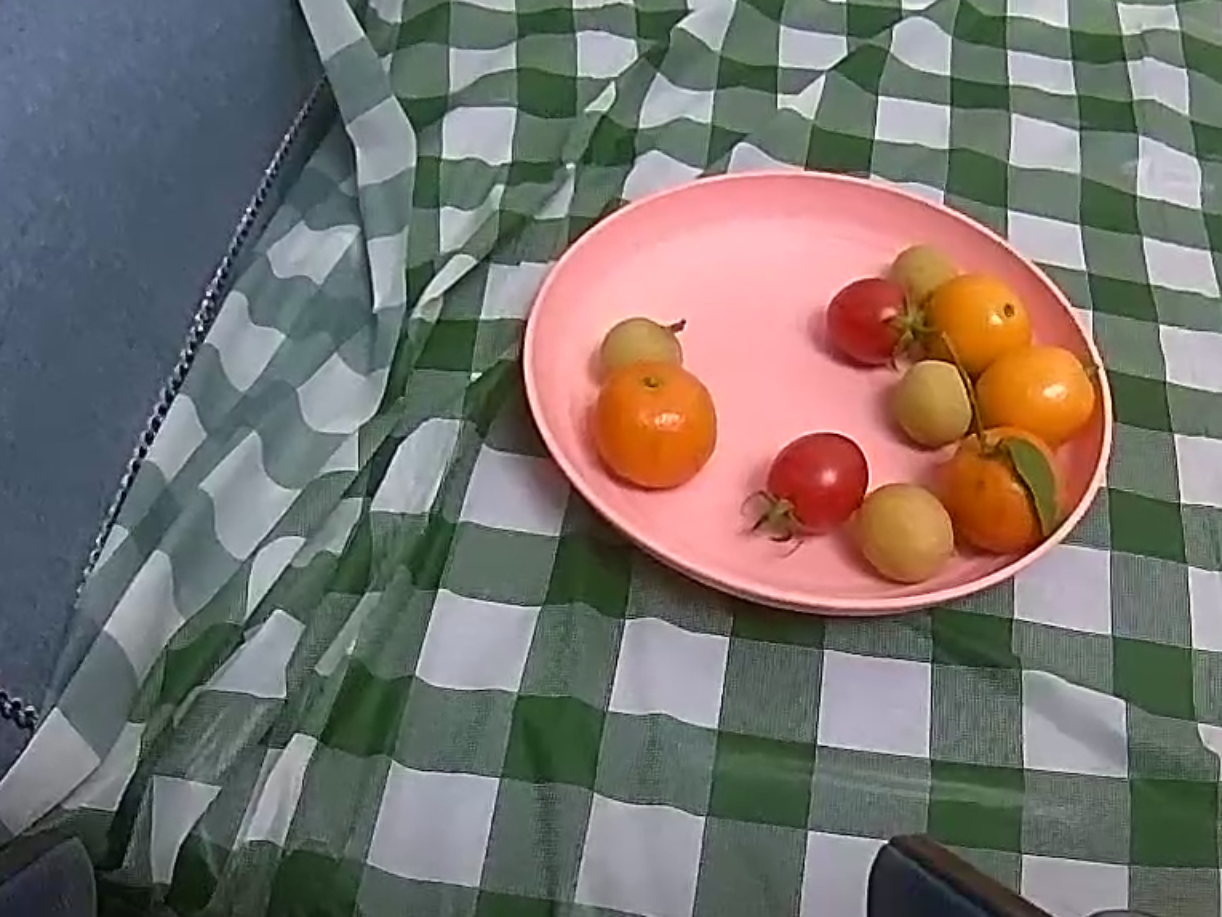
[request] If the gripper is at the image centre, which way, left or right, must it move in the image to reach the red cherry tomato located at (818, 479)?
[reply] right
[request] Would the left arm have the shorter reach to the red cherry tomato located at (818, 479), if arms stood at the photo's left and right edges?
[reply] no
